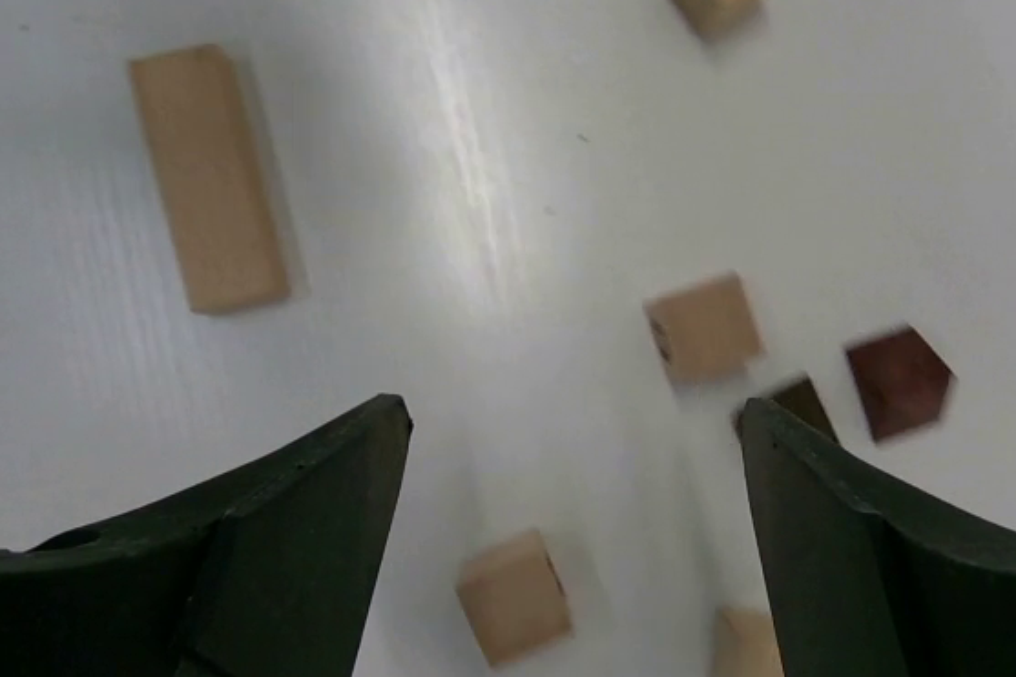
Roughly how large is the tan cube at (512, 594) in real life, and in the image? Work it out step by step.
True span ≈ 3.7 cm
Edge pixels: (492, 548), (536, 649)
Span in the image = √((536 - 492)² + (649 - 548)²) = 110 px
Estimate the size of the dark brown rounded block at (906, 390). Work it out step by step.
True span ≈ 3.7 cm
Edge pixels: (888, 334), (919, 426)
Span in the image = √((919 - 888)² + (426 - 334)²) = 97 px
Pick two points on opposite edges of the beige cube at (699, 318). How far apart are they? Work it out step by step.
True span ≈ 3.2 cm
Edge pixels: (689, 286), (719, 376)
Span in the image = √((719 - 689)² + (376 - 286)²) = 95 px
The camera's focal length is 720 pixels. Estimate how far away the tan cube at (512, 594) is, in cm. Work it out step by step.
Depth = focal length · true span / span in the image = 720 · 3.7 / 110 = 24.2 cm
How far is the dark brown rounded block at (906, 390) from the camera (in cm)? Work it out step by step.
Depth = focal length · true span / span in the image = 720 · 3.7 / 97 = 27.5 cm
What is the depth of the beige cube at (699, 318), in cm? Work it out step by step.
Depth = focal length · true span / span in the image = 720 · 3.2 / 95 = 24.3 cm
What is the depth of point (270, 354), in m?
0.26
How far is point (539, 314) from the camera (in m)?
0.27
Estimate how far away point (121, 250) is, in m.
0.25
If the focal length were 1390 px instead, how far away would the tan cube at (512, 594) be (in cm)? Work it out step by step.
Depth = focal length · true span / span in the image = 1390 · 3.7 / 110 = 46.8 cm
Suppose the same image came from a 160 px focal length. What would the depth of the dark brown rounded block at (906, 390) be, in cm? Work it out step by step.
Depth = focal length · true span / span in the image = 160 · 3.7 / 97 = 6.1 cm
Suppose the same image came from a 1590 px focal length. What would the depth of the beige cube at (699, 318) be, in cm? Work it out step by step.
Depth = focal length · true span / span in the image = 1590 · 3.2 / 95 = 53.6 cm
